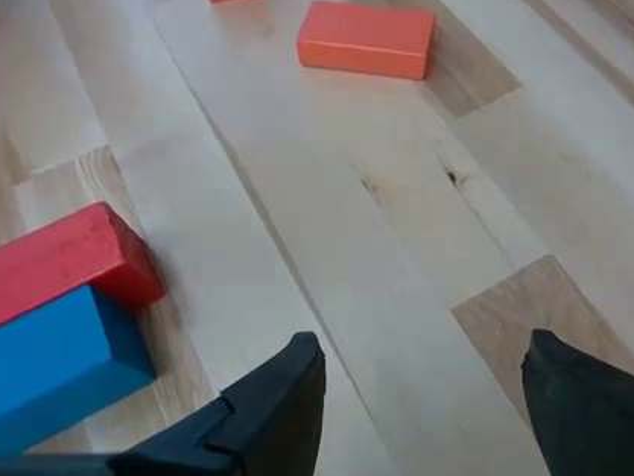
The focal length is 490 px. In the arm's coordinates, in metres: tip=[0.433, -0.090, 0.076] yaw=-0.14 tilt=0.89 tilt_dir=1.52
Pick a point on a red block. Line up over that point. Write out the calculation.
Red block: at (38, 271)
Where the gripper would land: (429, 425)
Error right in the image ≈ -0.124 m
Error up in the image ≈ 0.043 m
Image right, in the arm's axes = (cos(yaw), sin(yaw)) = (cos(-0.14), sin(-0.14)) = (0.990, -0.140)
Image up, in the arm's axes = (-sin(yaw), cos(yaw)) = (0.140, 0.990)
Move = error right × image right + error up × image up = -0.124 × (0.990, -0.140) + 0.043 × (0.140, 0.990) = (-0.117, 0.060) m
Goal = tip + move = (0.433, -0.090) + (-0.117, 0.060) = (0.316, -0.030) m
Distance to move = √((-0.117)² + 0.060²) = 0.131 m
Already lined up (within 0.02 m)? 0.131 ≥ 0.02, so no
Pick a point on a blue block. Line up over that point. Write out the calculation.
Blue block: at (23, 373)
Where the gripper would land: (429, 425)
Error right in the image ≈ -0.119 m
Error up in the image ≈ 0.009 m
Image right, in the arm's axes = (cos(yaw), sin(yaw)) = (cos(-0.14), sin(-0.14)) = (0.990, -0.140)
Image up, in the arm's axes = (-sin(yaw), cos(yaw)) = (0.140, 0.990)
Move = error right × image right + error up × image up = -0.119 × (0.990, -0.140) + 0.009 × (0.140, 0.990) = (-0.117, 0.026) m
Goal = tip + move = (0.433, -0.090) + (-0.117, 0.026) = (0.316, -0.064) m
Distance to move = √((-0.117)² + 0.026²) = 0.120 m
Already lined up (within 0.02 m)? 0.120 ≥ 0.02, so no
